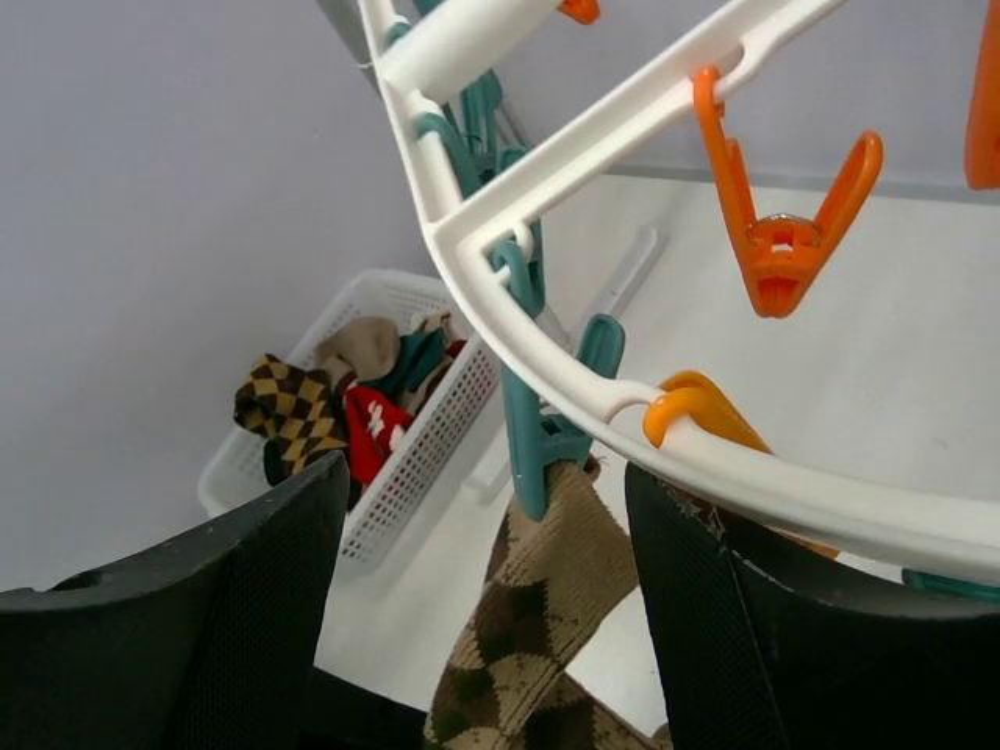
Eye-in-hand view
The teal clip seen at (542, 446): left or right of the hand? Right.
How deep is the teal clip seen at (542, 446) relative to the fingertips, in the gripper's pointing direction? Around 0.3 inches.
